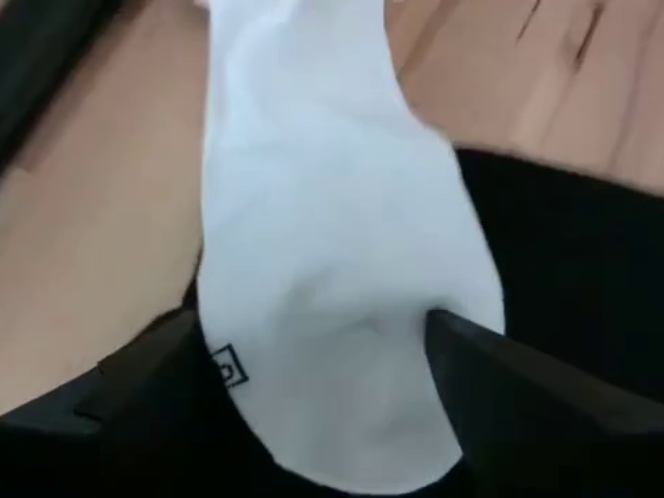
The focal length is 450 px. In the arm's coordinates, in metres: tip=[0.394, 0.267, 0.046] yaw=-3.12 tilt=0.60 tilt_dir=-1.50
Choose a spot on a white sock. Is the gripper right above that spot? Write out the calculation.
White sock: at (346, 249)
Where the gripper would land: (316, 330)
Offset right in the picture: about 0.007 m
Offset up in the picture: about 0.019 m
Picture right, in the arm's axes = (cos(yaw), sin(yaw)) = (cos(-3.12), sin(-3.12)) = (-1.000, -0.022)
Picture up, in the arm's axes = (-sin(yaw), cos(yaw)) = (0.022, -1.000)
Move = offset right * picture right + offset up * picture up = 0.007 * (-1.000, -0.022) + 0.019 * (0.022, -1.000) = (-0.007, -0.019) m
Target = tip + move = (0.394, 0.267) + (-0.007, -0.019) = (0.387, 0.248) m
Distance to move = sqrt((-0.007)^2 + (-0.019)^2) = 0.02025 m
Lined up (within 0.02 m)? 0.02025 >= 0.02, so no
